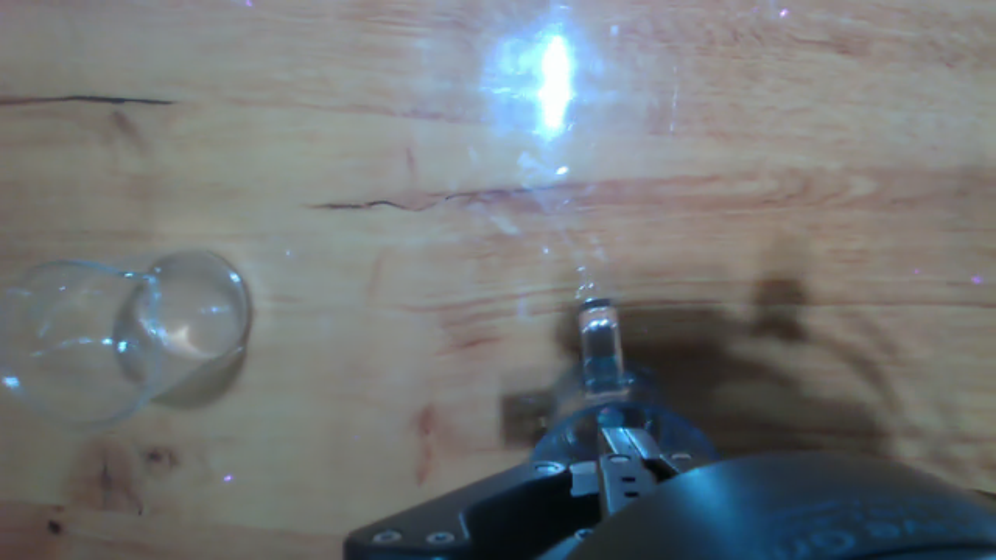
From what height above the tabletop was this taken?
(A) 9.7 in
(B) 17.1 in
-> B
